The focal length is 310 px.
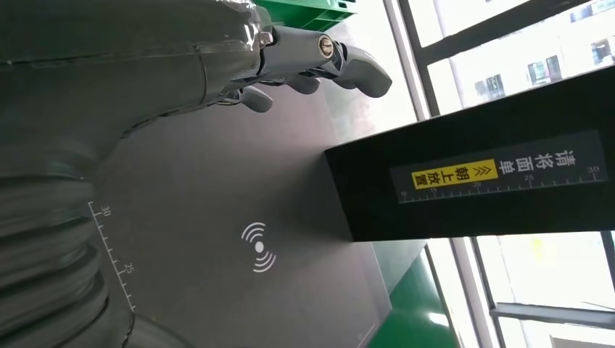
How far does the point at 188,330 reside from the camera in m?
0.221
